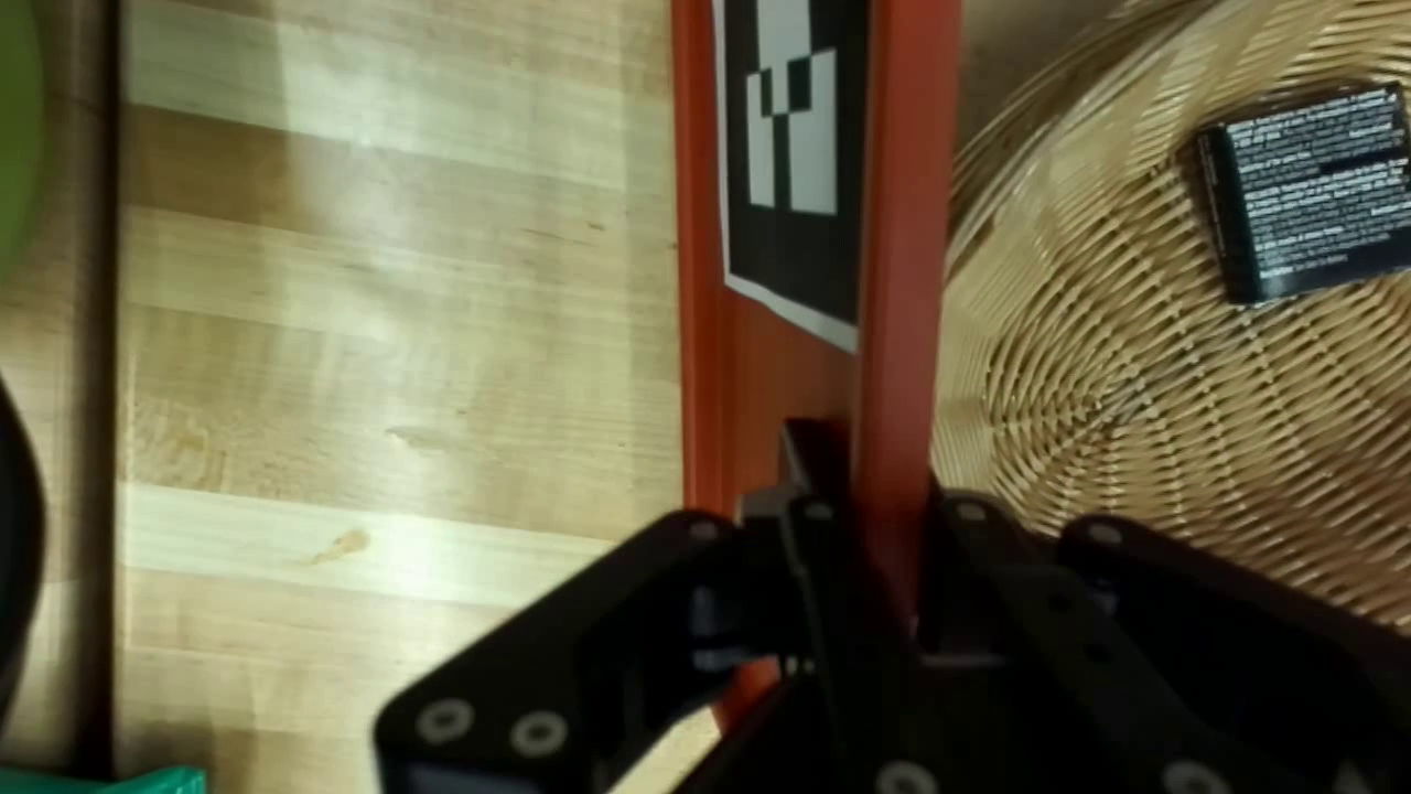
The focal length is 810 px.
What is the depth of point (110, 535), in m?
0.241
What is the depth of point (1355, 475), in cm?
22.7
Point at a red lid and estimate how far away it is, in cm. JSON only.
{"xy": [898, 277], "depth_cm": 11.0}
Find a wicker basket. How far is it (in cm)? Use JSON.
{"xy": [1102, 409], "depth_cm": 23.1}
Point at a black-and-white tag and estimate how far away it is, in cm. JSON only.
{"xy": [799, 100], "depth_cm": 13.7}
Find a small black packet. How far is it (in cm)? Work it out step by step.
Pixel: (1312, 188)
Edge pixels: (1296, 108), (1334, 285)
Size in pixels = √((1334 − 1296)² + (285 − 108)²) = 181 px
Physical size ≈ 4.6 cm
Distance = focal length × physical size / size in pixels = 810 × 4.6 / 181 = 20.6 cm
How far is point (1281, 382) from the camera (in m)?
0.229
